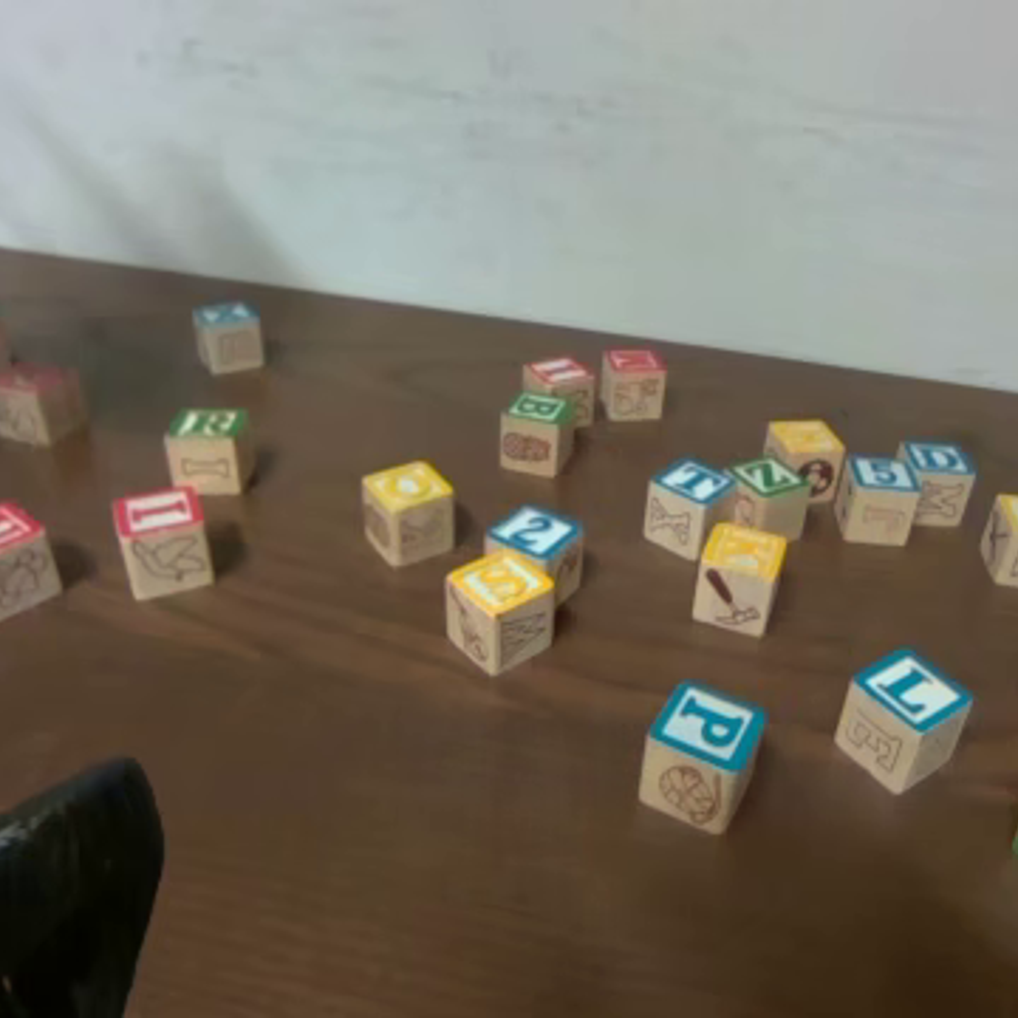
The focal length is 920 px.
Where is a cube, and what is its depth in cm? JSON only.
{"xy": [909, 708], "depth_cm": 30.2}
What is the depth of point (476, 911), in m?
0.262
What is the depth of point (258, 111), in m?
0.591
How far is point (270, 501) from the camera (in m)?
0.426
